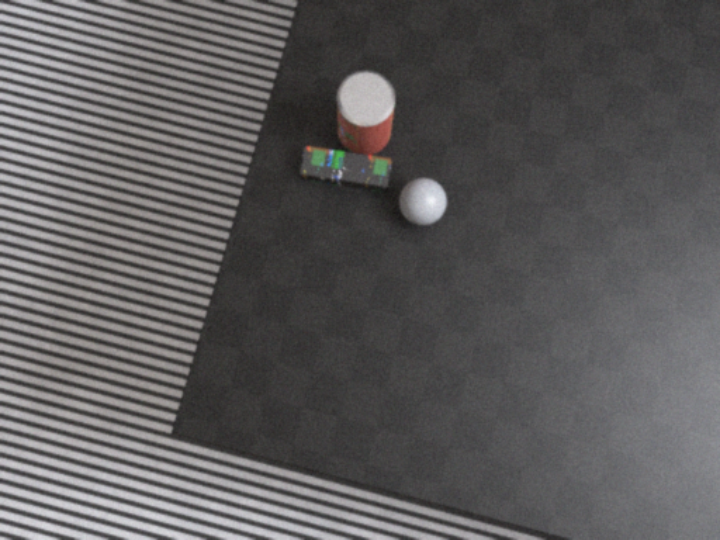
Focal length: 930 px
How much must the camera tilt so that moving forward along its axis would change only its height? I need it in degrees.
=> 10 degrees
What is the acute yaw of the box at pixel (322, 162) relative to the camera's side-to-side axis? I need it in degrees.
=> 9 degrees
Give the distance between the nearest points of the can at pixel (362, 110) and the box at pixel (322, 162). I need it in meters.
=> 0.006 metres
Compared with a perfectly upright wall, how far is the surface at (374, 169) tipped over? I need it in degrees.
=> 90 degrees
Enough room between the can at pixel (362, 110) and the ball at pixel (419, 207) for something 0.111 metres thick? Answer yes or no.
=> No
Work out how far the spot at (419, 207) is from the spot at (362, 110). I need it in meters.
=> 0.136 metres
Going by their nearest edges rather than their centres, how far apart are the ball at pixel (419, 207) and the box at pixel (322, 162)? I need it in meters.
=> 0.018 metres
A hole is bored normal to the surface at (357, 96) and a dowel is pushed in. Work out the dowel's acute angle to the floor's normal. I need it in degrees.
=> 0 degrees
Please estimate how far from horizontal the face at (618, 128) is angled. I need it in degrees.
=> 0 degrees
